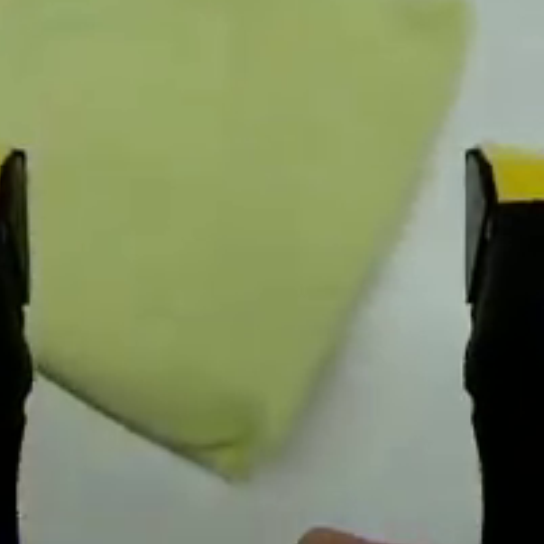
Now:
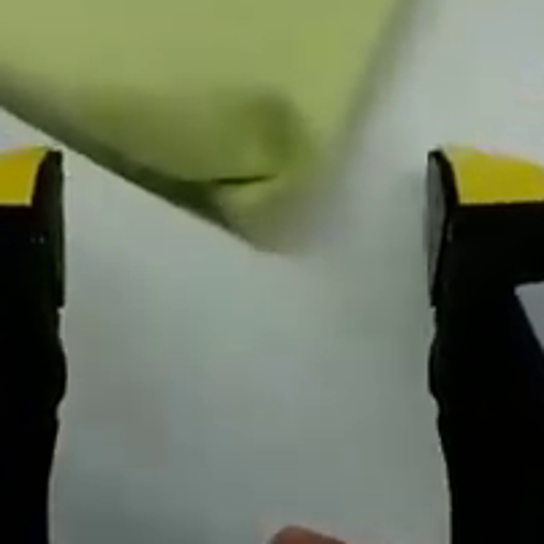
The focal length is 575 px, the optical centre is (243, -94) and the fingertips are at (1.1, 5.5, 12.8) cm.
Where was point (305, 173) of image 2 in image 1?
[273, 436]
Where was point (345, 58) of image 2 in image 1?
[309, 342]
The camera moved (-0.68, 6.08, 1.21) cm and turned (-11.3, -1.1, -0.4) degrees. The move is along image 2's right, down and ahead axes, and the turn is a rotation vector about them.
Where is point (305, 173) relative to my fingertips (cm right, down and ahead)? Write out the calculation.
Match in image 1: (273, 436)
Lens distortion: too large to triangulate
Estimated depth ≈ 12.3 cm
Right of the camera ≈ 1.4 cm
Down from the camera ≈ 6.2 cm
Offset = (right, down, depth) − fingertips = (1.4, 6.2, 12.3) − (1.1, 5.5, 12.8) = (0.3, 0.7, -0.5) cm
Would closing now pinch that exact spot? yes
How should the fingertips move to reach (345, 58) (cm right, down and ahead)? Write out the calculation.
Match in image 1: (309, 342)
Lens distortion: too large to triangulate
Estimated depth ≈ 13.9 cm
Right of the camera = (x − centre x) × depth / focal length = (345 − 243) × 13.9 / 575 = 2.5 cm
Down from the camera = (y − centre y) × depth / focal length = (58 − (-94)) × 13.9 / 575 = 3.7 cm
Offset = (right, down, depth) − fingertips = (2.5, 3.7, 13.9) − (1.1, 5.5, 12.8) = (1.4, -1.8, 1.1) cm
Would closing now pinch that exact spot? maybe
